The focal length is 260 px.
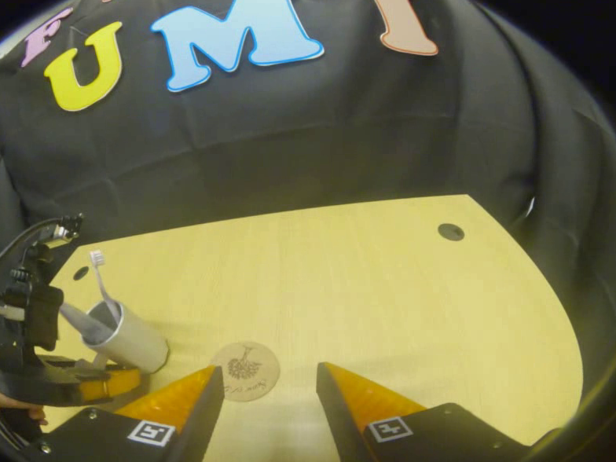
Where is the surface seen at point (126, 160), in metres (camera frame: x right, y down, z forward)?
(-0.482, -0.237, 0.534)

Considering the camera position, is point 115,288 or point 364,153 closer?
point 115,288

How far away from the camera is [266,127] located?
1.685ft

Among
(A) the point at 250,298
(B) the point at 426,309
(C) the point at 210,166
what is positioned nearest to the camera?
(B) the point at 426,309

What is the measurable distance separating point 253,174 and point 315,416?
1.821 ft

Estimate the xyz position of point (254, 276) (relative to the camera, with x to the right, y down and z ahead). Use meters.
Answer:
(-0.090, 0.086, 0.413)

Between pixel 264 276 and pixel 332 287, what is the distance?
0.382 ft

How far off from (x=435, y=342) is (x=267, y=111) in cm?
56.4

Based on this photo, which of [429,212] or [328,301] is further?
[429,212]

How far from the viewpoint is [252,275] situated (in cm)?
41.3

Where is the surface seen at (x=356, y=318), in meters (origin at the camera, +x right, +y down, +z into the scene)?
(0.069, 0.132, 0.319)

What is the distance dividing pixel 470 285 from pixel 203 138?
0.638 metres

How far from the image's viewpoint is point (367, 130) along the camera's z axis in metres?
0.514

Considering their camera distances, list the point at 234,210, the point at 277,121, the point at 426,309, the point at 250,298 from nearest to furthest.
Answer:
the point at 426,309
the point at 250,298
the point at 277,121
the point at 234,210

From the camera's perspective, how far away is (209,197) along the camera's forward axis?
61.8cm

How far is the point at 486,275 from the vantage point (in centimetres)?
35.0

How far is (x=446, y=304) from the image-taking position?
1.037 ft

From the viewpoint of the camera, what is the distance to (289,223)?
0.551 meters

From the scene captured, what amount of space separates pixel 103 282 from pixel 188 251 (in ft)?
0.747

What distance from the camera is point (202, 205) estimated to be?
63.0cm

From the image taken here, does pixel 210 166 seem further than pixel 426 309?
Yes

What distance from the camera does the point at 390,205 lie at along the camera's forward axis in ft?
1.893

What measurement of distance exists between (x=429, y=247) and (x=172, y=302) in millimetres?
470
